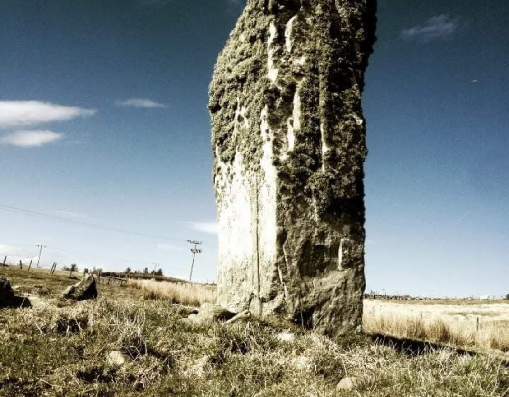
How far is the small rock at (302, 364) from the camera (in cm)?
338.9
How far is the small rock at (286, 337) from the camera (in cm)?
418.0
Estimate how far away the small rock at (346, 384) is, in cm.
297.7
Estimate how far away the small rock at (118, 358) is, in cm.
332.0
